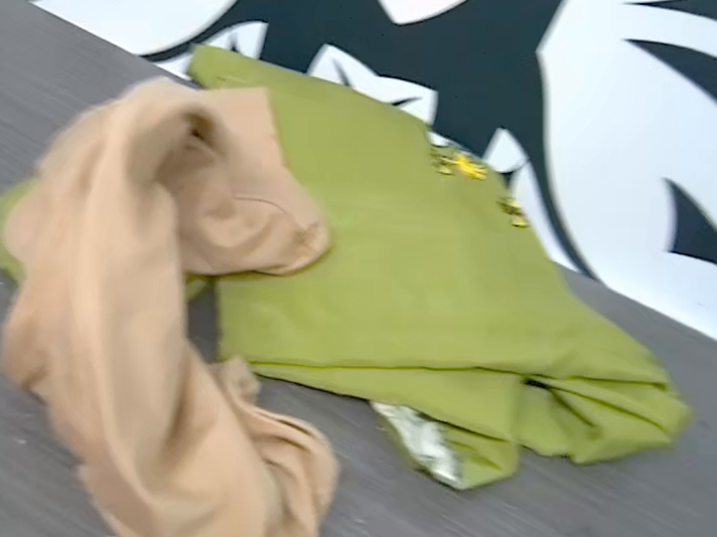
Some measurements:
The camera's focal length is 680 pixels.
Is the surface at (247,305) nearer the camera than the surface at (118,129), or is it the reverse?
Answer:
The surface at (118,129)
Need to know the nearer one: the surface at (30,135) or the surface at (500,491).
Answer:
The surface at (500,491)
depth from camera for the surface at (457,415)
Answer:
37.4 centimeters
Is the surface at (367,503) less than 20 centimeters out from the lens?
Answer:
No
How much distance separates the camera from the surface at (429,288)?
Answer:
43.6 centimeters
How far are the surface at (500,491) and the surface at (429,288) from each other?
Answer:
11.9 centimeters
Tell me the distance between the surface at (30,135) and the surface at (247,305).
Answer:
23.2 centimeters
